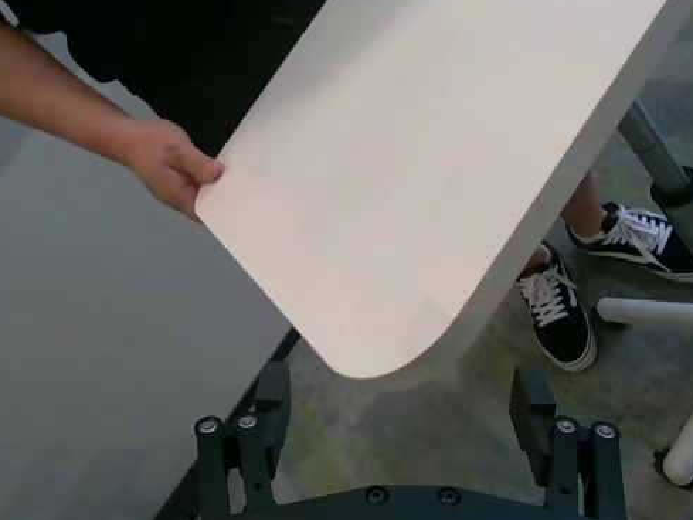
3D distance between pixel 7,180 and pixel 345,363: 4.1 ft
pixel 7,180 depth estimate: 4.0 ft
camera depth of pixel 61,414: 4.8 ft
camera range to pixel 345,363: 0.8 ft
pixel 690,138 depth (from camera): 3.5 ft
3D distance between pixel 142,264 and pixel 61,414: 1.5 ft
pixel 142,264 depth value: 4.7 ft
depth order pixel 119,485 vs pixel 568,17 - farther: Pixel 119,485
